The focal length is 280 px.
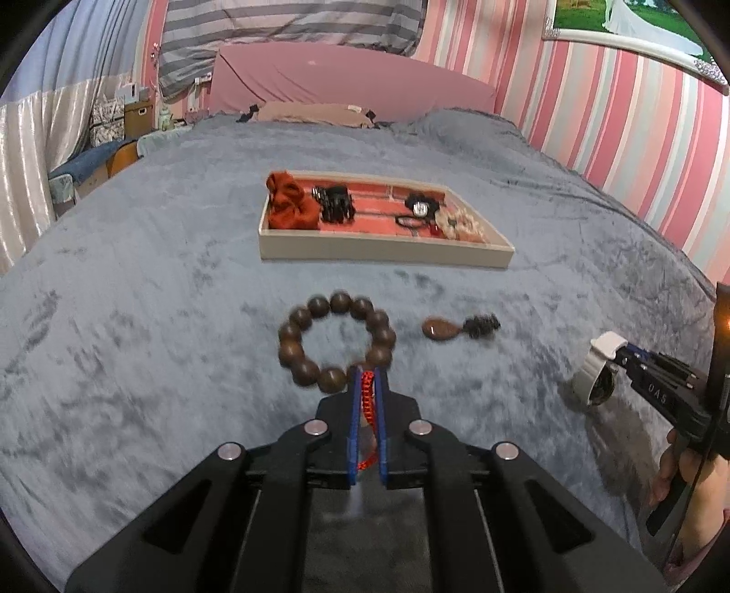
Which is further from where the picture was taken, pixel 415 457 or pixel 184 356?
pixel 184 356

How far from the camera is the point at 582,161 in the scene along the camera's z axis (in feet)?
3.347

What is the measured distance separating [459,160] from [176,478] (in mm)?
1222

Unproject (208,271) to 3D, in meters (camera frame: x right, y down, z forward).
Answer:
(-0.163, -0.029, 0.258)

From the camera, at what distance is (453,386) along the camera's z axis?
0.201 metres

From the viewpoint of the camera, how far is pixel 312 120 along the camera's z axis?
1249 millimetres

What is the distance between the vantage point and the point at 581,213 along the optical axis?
0.562 meters

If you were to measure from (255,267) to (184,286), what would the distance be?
0.078 m

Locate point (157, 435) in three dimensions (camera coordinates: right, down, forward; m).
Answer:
(-0.135, 0.088, 0.129)

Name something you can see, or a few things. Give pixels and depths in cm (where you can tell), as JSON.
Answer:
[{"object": "brown wooden bead bracelet", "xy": [336, 347]}, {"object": "black knot", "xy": [481, 327], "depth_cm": 24.4}, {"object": "pink headboard", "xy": [351, 82], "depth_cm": 139.7}, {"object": "rust scrunchie", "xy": [290, 205], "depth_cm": 32.9}, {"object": "cream tray", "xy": [383, 249], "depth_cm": 30.7}, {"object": "red string bracelet", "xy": [366, 402]}]

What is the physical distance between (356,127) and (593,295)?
1.372 m

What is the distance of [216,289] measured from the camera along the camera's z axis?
240 millimetres

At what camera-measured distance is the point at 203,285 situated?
0.241 m

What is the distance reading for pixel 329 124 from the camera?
4.155 feet

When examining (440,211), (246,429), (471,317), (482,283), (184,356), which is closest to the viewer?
(246,429)

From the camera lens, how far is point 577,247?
18.90 inches

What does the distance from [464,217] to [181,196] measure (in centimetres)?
48.1

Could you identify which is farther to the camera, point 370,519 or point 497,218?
point 497,218
